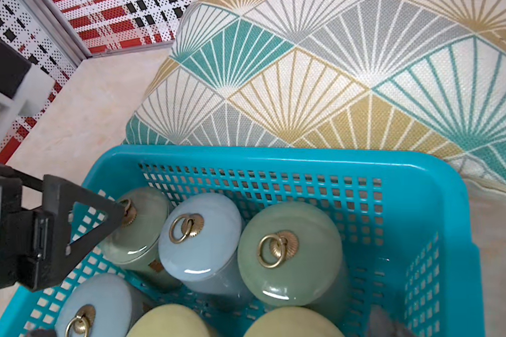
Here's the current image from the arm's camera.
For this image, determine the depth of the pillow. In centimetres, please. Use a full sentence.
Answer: The pillow appears at a camera distance of 26.4 cm.
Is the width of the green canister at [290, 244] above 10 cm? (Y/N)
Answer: N
